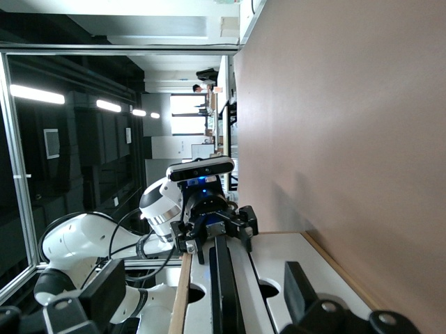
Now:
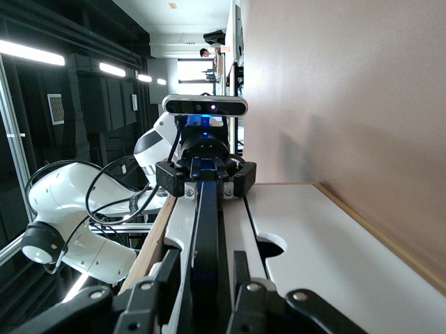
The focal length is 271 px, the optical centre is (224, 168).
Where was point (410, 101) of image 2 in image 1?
[361, 185]
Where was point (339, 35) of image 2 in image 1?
[315, 120]
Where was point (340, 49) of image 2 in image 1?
[316, 131]
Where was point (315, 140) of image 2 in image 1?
[301, 195]
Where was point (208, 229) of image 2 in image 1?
[229, 280]
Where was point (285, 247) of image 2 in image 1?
[280, 289]
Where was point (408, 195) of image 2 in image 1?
[364, 250]
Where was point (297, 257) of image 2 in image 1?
hidden
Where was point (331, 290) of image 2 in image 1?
hidden
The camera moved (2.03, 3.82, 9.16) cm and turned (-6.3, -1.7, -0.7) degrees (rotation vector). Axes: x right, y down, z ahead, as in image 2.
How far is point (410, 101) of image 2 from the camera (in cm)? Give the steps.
In image 1: (361, 185)
Lens distortion: small
Corrected for the turn = (361, 185) rotated by (6.3, 1.7, 0.7) degrees = (371, 157)
Parallax in y = 157 − 101 = 56 px
Pixels from centre = 157 − 168 = -11 px
Depth = (focal length × move down − pixels from centre × move ahead) ÷ parallax = (271 × 3.82 − (-11) × 9.16) ÷ 56 = (1035.22 − (-100.76)) ÷ 56 = 1135.98 ÷ 56 = 20.3 cm
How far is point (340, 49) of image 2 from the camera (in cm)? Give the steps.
In image 1: (316, 131)
Lens distortion: small
Corrected for the turn = (316, 131) rotated by (6.3, 1.7, 0.7) degrees = (328, 101)
Parallax in y = 101 − 49 = 52 px
Pixels from centre = 101 − 168 = -67 px
Depth = (focal length × move down − pixels from centre × move ahead) ÷ parallax = (271 × 3.82 − (-67) × 9.16) ÷ 52 = (1035.22 − (-613.72)) ÷ 52 = 1648.94 ÷ 52 = 31.7 cm
